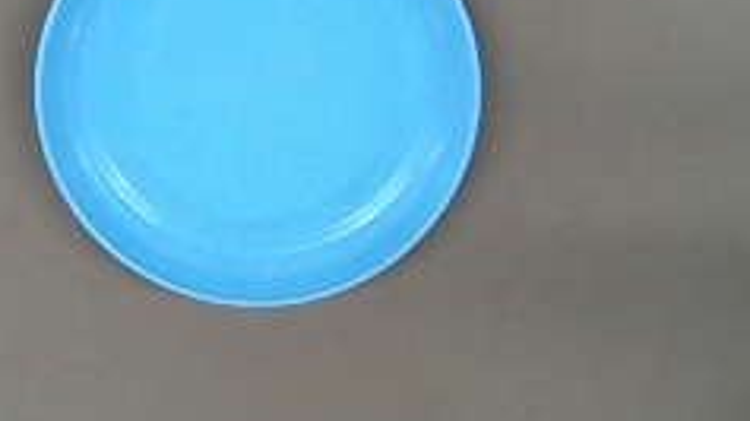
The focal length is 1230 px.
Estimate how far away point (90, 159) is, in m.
0.570
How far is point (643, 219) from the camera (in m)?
0.578
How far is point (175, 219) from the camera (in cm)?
57.7
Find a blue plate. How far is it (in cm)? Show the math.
Location: (261, 64)
Endpoints: (36, 90), (479, 90)
Size in pixels = 479 - 36 = 443 px
True size ≈ 20.0 cm
Distance = focal length · true size / size in pixels = 1230 · 20.0 / 443 = 55.5 cm
